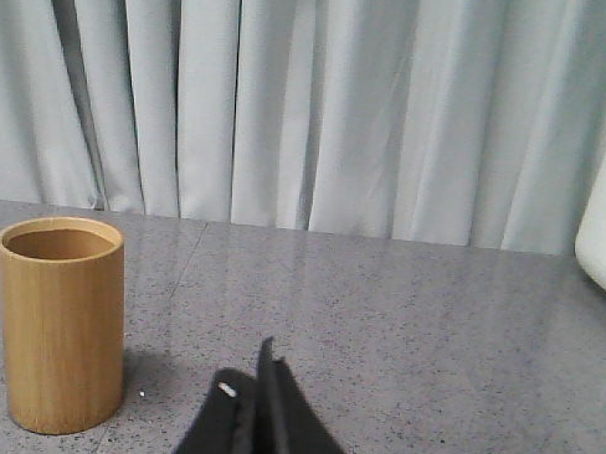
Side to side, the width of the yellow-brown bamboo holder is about eight centimetres.
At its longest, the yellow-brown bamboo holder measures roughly fifteen centimetres.
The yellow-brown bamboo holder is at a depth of thirty-seven centimetres.
